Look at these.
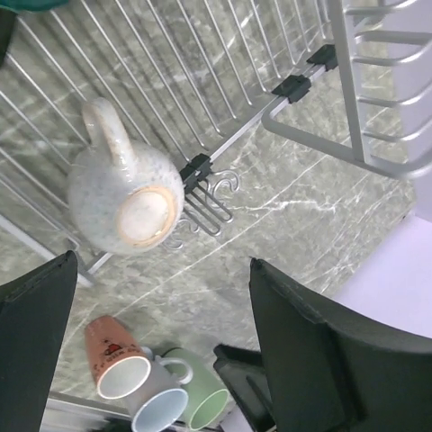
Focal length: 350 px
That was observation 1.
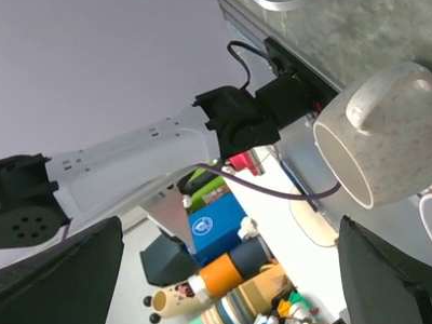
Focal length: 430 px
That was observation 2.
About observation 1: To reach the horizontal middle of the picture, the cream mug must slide right.
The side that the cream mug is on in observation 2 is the right.
